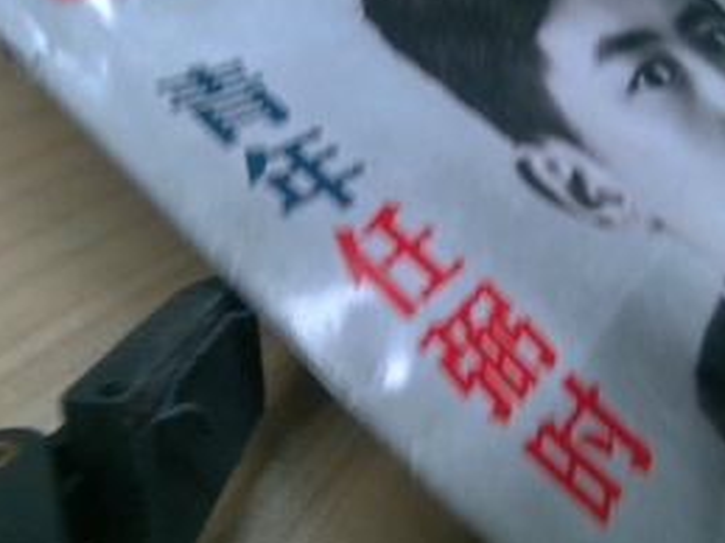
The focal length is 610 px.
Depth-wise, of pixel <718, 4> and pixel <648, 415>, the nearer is pixel <648, 415>.
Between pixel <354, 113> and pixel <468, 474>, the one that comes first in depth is pixel <468, 474>.
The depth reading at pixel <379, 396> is 78 mm.
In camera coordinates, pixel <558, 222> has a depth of 97 mm.
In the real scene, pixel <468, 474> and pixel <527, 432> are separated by 10 mm, point to point.
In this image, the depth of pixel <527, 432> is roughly 79 mm.
